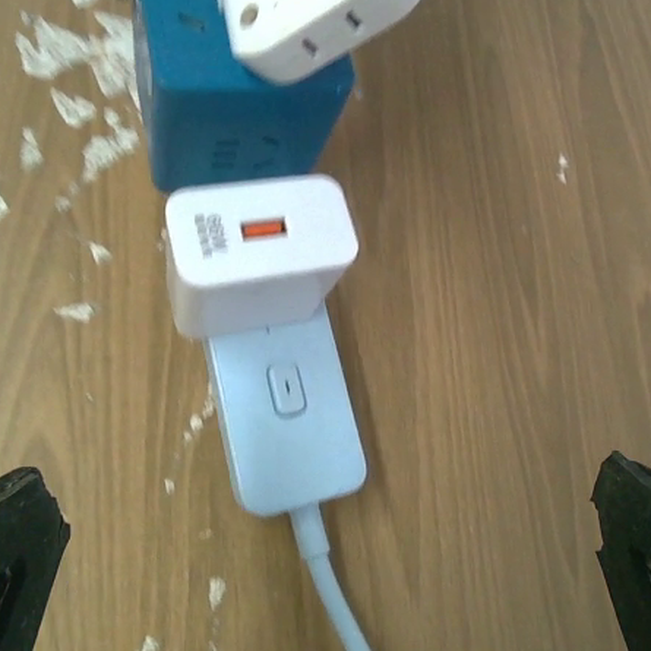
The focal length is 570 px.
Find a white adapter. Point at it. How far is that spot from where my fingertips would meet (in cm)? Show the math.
Where the fingertips would meet: at (328, 499), depth ≈ 9.6 cm
White adapter: at (299, 8), depth ≈ 13.6 cm
Ahead = object depth - fingertip depth = 13.6 - 9.6 = 4.0 cm
Right of the fingertips ≈ -0.7 cm
Down from the fingertips ≈ -10.3 cm
Total distance = √(ahead² + right² + down²) = √(4.0² + (-0.7)² + (-10.3)²) = 11.1 cm
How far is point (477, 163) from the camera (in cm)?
28.5
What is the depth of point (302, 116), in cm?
17.5
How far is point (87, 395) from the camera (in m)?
0.202
